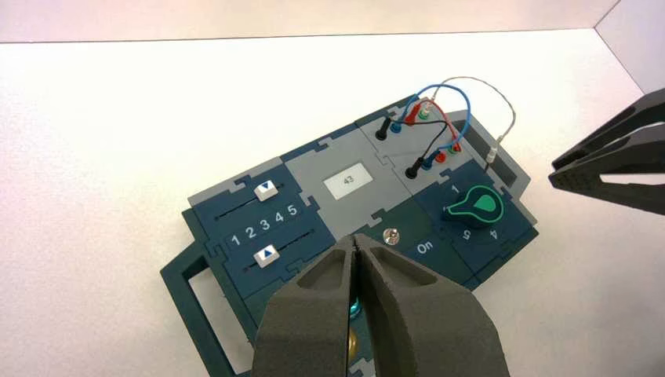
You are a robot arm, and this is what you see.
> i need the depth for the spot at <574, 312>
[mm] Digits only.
392
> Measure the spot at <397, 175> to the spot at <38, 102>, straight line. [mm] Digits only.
413
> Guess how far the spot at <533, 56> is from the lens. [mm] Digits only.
608
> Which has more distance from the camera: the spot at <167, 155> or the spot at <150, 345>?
spot at <167, 155>
